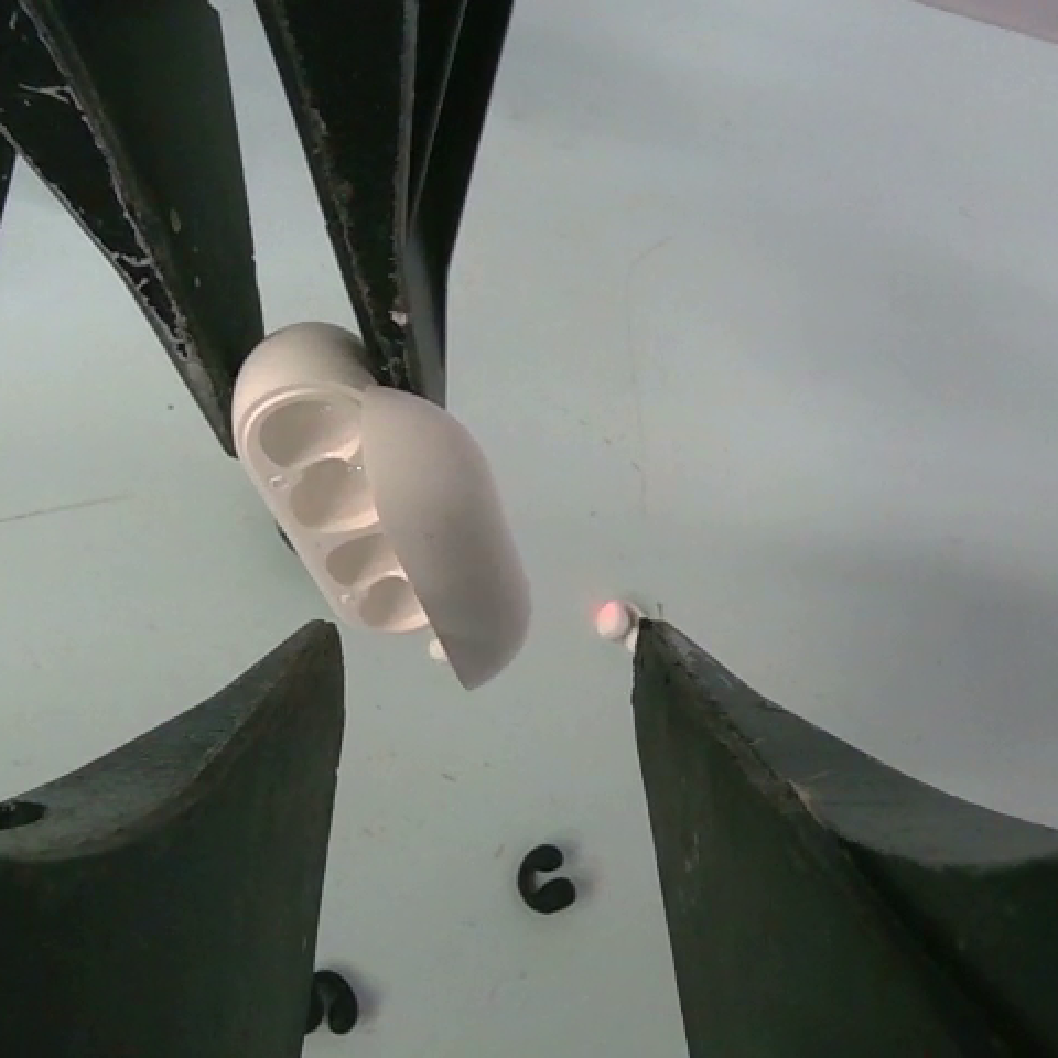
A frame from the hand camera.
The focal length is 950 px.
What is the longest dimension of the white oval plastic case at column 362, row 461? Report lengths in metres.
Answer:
0.066
